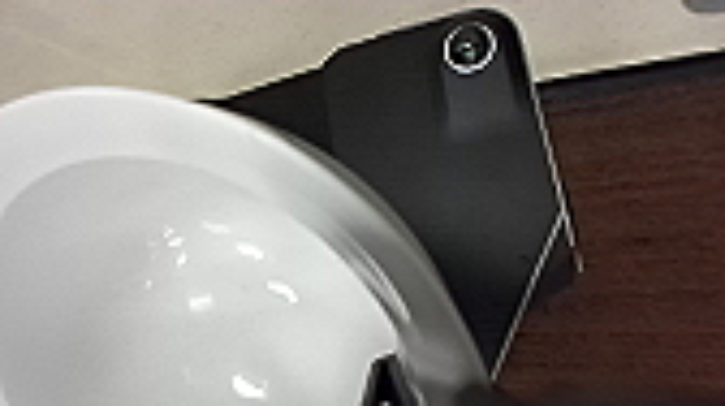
The depth gap between the point at <412, 269> and the farther point at <28, 321> is 1.4 inches.
The depth at the point at <101, 317> is 6.5 inches.
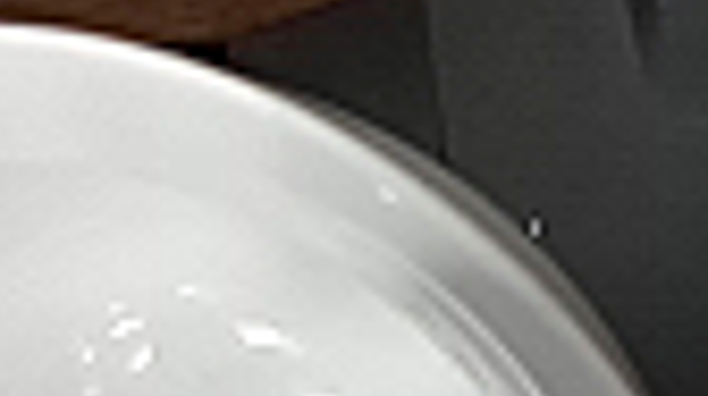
The depth gap between the point at <282, 332> and the farther point at <602, 206> is 9.7 inches.
The depth at the point at <467, 96> is 18.0 inches.
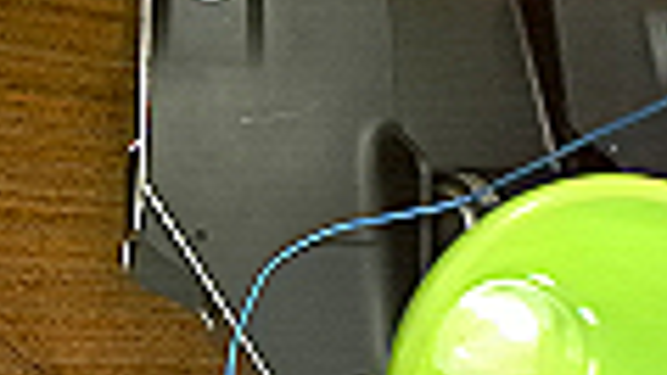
The depth at the point at <159, 277> is 17.9 inches.
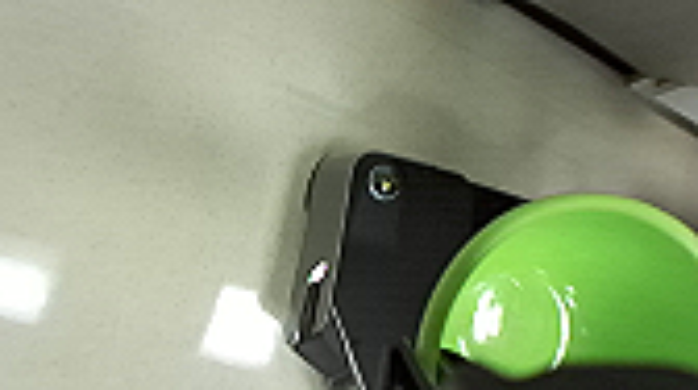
The depth at the point at <346, 93> is 36.0 inches.
